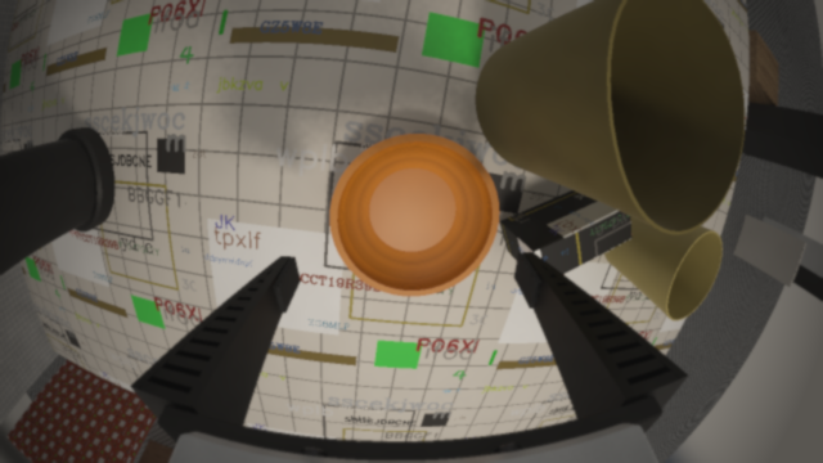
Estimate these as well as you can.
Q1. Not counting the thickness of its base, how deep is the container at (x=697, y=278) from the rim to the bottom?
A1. 8 cm

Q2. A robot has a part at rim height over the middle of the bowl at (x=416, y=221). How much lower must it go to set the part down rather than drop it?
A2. 2 cm

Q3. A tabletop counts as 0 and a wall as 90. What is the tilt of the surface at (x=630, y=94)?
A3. 90 deg

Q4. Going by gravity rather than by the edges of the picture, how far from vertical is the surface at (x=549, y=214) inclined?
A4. 0 deg

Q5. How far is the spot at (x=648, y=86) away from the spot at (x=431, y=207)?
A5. 16 cm

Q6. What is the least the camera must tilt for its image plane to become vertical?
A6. 69 deg

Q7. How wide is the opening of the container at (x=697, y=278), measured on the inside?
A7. 7 cm

